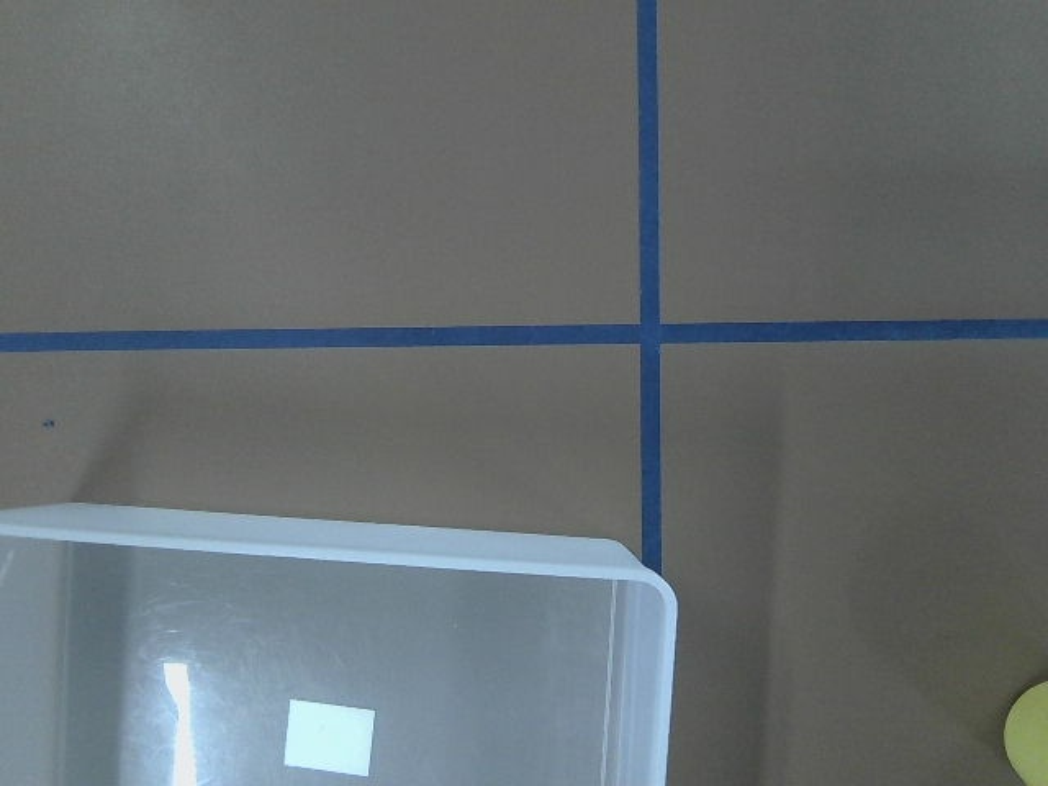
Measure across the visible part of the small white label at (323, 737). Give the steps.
Real size ~ 4.5 cm
Endpoints: (287, 732), (372, 744)
Size in pixels = sqrt((372 - 287)**2 + (744 - 732)**2) = 86 px
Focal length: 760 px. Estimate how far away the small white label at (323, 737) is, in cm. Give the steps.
Depth = focal length * real size / size in pixels = 760 * 4.5 / 86 = 39.8 cm
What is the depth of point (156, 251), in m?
0.402
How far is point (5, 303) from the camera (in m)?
0.408
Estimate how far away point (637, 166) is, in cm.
38.5
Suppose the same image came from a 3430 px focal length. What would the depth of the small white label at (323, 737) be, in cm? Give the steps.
Depth = focal length * real size / size in pixels = 3430 * 4.5 / 86 = 179.5 cm
